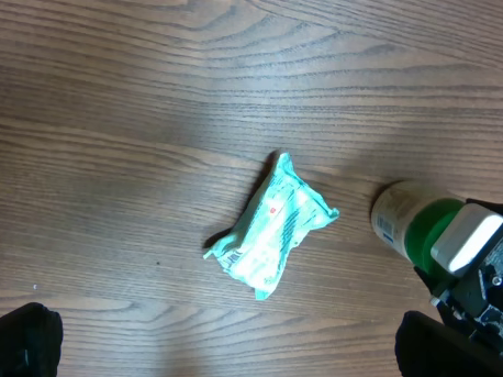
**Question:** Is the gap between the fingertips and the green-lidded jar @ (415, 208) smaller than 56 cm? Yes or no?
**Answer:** yes

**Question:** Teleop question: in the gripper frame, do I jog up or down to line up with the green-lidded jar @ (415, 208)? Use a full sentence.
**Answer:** In gripper coordinates, the vertical direction toward the green-lidded jar @ (415, 208) is down.

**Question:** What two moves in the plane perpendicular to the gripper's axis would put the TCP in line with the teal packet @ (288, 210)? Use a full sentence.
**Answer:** In the gripper's own frame, pointing the fingers straight at the teal packet @ (288, 210) calls for a shift of 5.4 cm right and 7.4 cm down.

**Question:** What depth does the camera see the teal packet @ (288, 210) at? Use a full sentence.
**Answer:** In this image, the depth of the teal packet @ (288, 210) is roughly 31.2 cm.

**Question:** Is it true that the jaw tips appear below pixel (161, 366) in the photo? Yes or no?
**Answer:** No.

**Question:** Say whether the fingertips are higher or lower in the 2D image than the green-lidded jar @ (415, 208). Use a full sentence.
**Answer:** The fingertips are lower in the 2D image.

